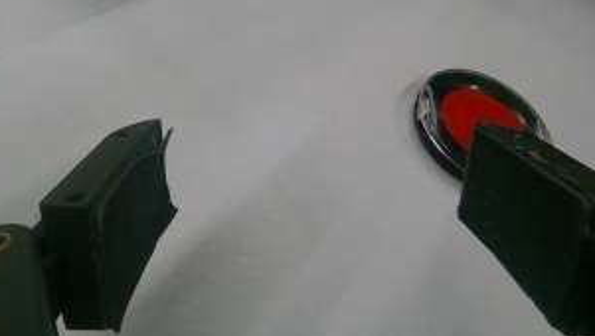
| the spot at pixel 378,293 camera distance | 14.3 cm |
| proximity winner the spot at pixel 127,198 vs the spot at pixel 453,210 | the spot at pixel 127,198 |
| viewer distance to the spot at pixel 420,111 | 18.3 cm |
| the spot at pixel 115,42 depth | 16.6 cm |
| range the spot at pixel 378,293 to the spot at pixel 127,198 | 9.6 cm |
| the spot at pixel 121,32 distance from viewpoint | 17.0 cm |
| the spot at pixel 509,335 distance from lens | 14.9 cm |
